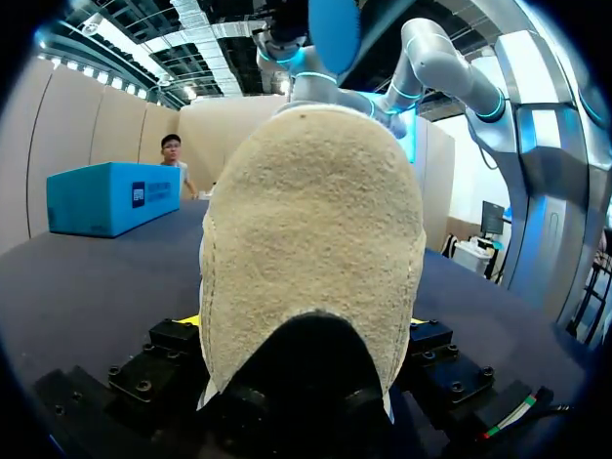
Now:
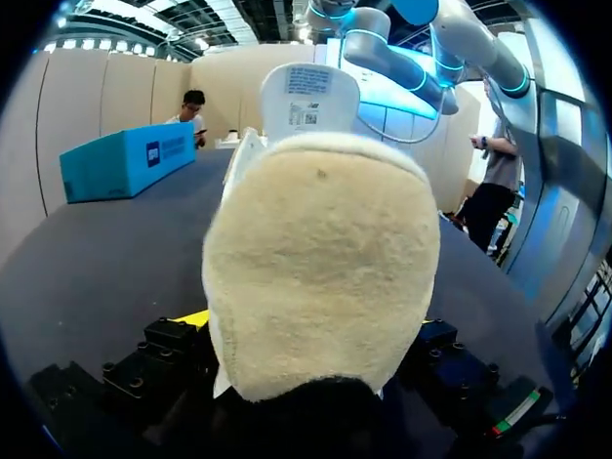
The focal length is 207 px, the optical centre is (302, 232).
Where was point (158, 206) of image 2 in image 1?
[141, 249]
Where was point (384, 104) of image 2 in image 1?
hidden
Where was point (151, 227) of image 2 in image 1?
[132, 269]
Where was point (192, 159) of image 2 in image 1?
[177, 207]
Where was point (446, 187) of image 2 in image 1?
[428, 227]
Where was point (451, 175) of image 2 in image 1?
[432, 215]
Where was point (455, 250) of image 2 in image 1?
[458, 280]
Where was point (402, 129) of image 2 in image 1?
hidden
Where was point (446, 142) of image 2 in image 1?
[425, 183]
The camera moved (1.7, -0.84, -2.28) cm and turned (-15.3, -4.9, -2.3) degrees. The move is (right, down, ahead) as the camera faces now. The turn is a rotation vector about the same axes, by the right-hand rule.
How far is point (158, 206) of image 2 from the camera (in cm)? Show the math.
In image 1: (141, 249)
Lens distortion: too large to triangulate
Depth by eye: about 28.5 cm
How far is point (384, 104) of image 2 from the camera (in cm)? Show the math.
In image 1: hidden, so can't triangulate
Depth by eye: about 145.0 cm
